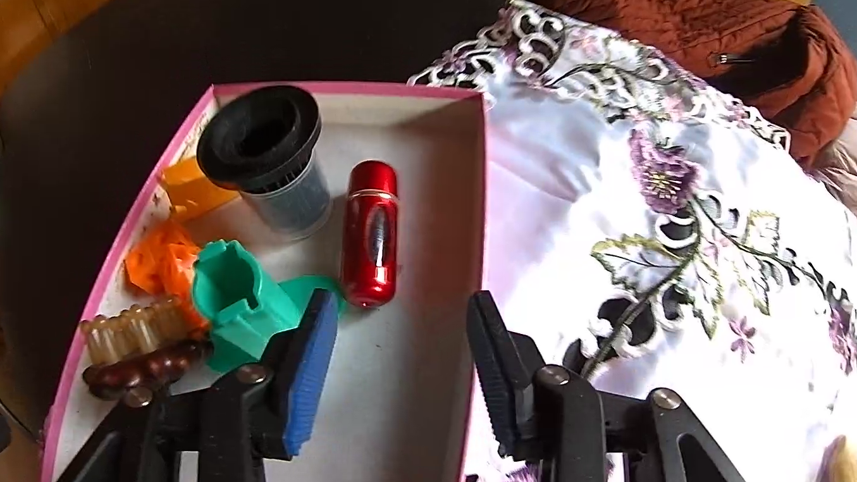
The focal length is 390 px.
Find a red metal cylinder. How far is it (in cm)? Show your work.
Location: (372, 240)
Opposite edges: (343, 233), (397, 235)
Size in the image = √((397 - 343)² + (235 - 233)²) = 54 px
Physical size ≈ 2.5 cm
Distance from the camera = focal length × physical size / size in the image = 390 × 2.5 / 54 = 18.1 cm
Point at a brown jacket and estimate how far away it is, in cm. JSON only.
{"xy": [656, 9], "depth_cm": 42.3}
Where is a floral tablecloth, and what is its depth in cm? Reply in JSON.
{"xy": [688, 230], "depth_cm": 19.0}
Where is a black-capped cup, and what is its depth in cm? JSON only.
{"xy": [267, 160], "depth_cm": 14.8}
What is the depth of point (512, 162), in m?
0.221
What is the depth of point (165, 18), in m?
0.401
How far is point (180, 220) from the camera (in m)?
0.207
